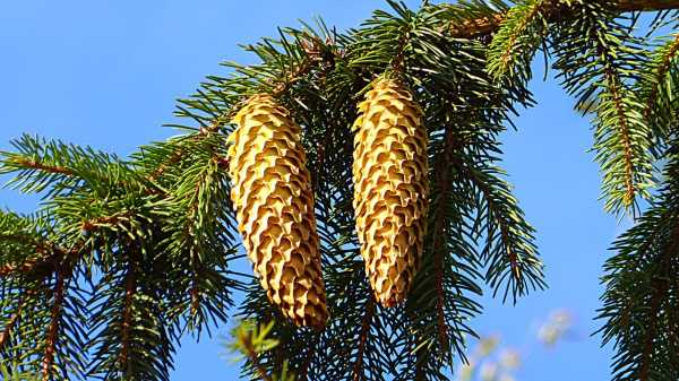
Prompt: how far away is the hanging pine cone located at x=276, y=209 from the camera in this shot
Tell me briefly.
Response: Looks like 83.5 cm.

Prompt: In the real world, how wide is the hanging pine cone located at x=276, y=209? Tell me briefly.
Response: Around 3.9 cm, I'd say.

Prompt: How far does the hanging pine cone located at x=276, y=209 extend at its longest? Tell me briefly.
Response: 12.0 cm end to end.

